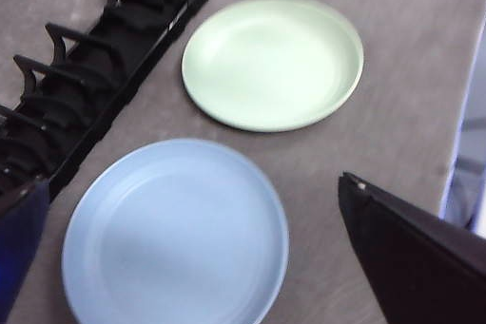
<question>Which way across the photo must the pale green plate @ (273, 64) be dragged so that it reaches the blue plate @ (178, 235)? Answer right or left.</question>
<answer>Left</answer>
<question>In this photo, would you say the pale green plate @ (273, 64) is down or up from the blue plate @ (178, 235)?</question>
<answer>Up</answer>
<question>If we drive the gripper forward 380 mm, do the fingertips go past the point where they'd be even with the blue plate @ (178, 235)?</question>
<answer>Yep</answer>
